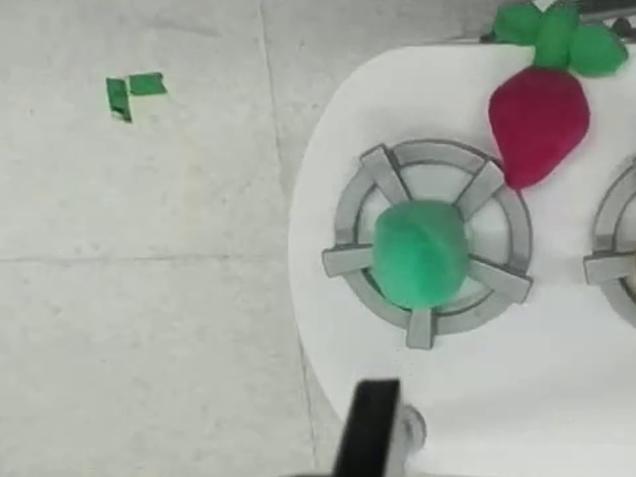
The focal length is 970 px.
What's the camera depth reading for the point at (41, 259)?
around 1.377 metres
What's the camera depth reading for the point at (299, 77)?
around 1.189 metres
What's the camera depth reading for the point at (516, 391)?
around 0.669 metres
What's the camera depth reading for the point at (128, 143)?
around 1.287 metres
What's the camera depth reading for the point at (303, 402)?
around 1.303 metres
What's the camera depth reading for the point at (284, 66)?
around 1.193 metres
